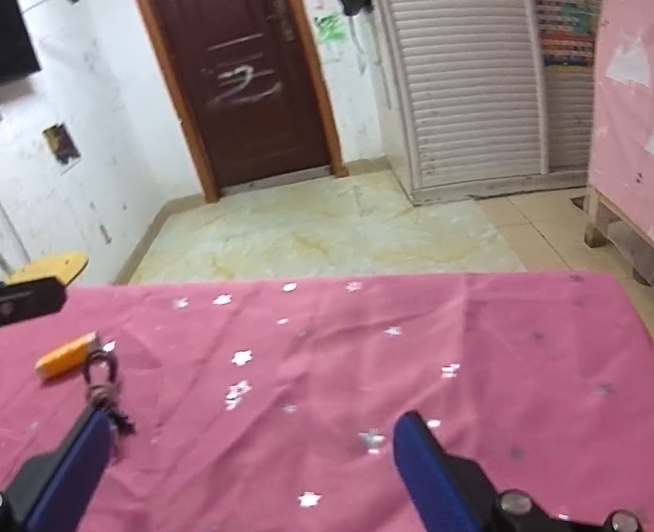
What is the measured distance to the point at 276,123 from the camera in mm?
2493

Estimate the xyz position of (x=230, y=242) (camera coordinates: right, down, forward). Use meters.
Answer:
(-0.488, -0.125, 2.137)

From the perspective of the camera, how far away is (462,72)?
5.714 ft

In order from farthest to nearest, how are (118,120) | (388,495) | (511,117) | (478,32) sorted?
(118,120) → (511,117) → (478,32) → (388,495)

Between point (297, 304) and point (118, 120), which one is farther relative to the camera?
point (118, 120)

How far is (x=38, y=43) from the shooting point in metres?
1.42

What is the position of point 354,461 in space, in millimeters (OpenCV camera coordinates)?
(15, 88, 180)

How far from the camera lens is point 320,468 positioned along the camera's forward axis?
0.588 feet

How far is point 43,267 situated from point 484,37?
196.6 cm

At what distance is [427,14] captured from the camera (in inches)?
63.07

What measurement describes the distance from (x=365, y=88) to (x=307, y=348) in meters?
2.38

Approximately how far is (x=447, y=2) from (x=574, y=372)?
6.205 feet

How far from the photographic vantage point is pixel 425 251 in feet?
5.71

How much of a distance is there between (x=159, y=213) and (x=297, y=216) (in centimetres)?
94.9

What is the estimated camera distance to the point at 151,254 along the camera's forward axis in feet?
7.23

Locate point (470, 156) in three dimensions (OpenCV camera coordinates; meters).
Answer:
(0.718, -0.544, 1.967)

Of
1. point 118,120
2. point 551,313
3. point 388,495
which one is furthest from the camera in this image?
point 118,120

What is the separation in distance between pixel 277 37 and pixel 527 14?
1405 mm

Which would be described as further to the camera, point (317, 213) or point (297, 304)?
point (317, 213)

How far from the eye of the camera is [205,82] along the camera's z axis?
232.7cm

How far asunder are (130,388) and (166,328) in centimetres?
5.9

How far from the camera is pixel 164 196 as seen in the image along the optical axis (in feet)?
8.63
